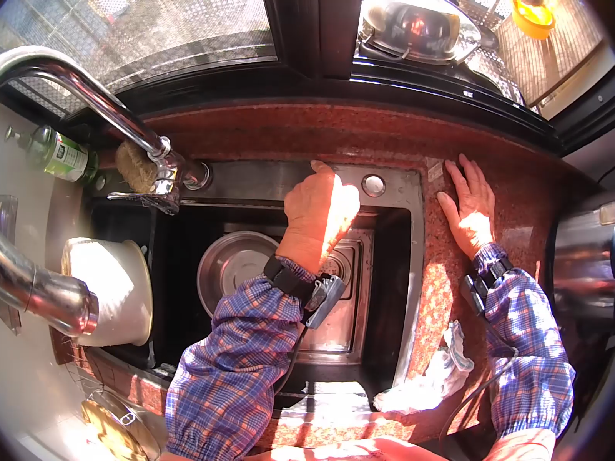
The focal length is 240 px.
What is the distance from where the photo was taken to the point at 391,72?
11.65 inches

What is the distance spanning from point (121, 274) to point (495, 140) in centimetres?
70.1

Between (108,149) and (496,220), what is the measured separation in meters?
0.90

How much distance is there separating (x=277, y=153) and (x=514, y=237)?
1.569 feet

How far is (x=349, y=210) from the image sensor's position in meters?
0.28

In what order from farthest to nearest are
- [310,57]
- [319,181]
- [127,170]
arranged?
[127,170]
[319,181]
[310,57]

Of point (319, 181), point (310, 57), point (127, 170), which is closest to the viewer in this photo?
point (310, 57)

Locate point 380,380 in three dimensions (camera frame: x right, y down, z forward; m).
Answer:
(0.155, 0.312, 0.403)

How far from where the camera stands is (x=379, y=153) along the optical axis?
1.167ft

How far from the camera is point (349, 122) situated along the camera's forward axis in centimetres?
33.6

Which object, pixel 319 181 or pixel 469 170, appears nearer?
pixel 319 181

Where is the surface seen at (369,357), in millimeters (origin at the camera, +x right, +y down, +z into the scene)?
(145, 292, 472)

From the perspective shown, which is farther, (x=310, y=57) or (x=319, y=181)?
(x=319, y=181)

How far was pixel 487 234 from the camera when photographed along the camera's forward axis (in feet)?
0.96

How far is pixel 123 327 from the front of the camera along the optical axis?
0.30 metres

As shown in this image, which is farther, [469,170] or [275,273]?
[469,170]

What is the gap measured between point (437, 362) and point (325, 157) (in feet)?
1.27

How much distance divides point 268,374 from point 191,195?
0.31 meters

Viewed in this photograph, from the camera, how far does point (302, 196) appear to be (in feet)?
0.94

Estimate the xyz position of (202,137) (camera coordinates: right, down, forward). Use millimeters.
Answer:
(-184, -163, 365)

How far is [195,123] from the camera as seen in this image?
332 mm

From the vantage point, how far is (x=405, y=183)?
14.18 inches

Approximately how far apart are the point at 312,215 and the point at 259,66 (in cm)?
19.3
